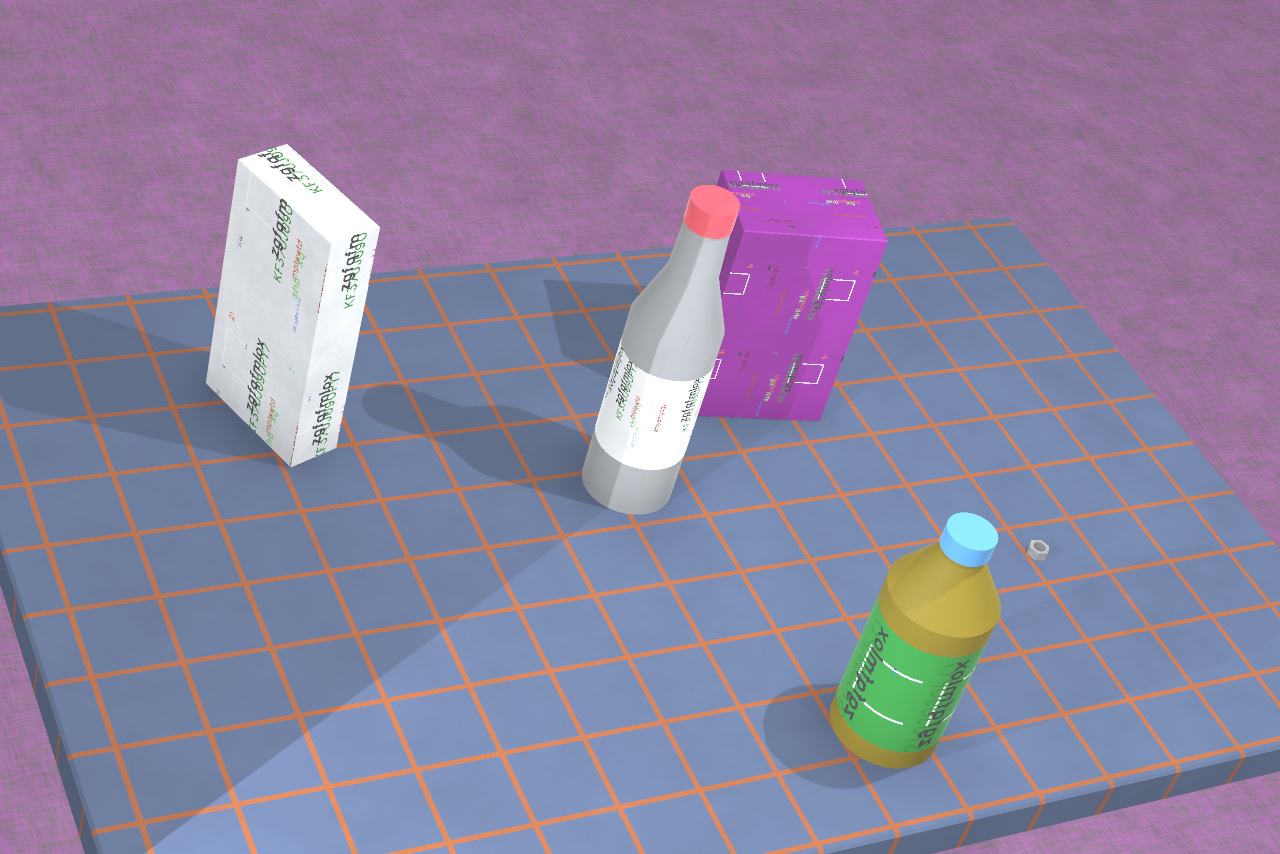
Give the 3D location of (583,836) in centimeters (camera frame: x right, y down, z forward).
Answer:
(-3.1, 22.7, 126.5)

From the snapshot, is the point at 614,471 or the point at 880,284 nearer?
the point at 614,471

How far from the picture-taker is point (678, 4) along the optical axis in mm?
3185

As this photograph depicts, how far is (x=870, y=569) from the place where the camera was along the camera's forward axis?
148.3 centimetres

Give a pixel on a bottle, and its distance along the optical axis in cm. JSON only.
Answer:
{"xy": [663, 365], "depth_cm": 138.7}

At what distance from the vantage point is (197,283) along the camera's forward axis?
2.500m

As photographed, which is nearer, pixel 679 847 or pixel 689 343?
pixel 679 847

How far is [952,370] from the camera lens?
1.663m

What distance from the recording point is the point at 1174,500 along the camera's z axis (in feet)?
5.283

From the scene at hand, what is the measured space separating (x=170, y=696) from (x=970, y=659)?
45.1cm

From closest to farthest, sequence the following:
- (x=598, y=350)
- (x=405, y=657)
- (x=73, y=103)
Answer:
1. (x=405, y=657)
2. (x=598, y=350)
3. (x=73, y=103)

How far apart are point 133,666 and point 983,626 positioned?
47.8 cm

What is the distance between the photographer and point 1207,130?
3.268 metres

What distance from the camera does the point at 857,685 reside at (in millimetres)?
1338

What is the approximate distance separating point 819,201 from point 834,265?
1.76 inches

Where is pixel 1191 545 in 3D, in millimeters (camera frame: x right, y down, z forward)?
(381, 82, 1577)

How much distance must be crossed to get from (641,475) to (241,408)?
256 mm

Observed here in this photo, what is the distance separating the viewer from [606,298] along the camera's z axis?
1631mm
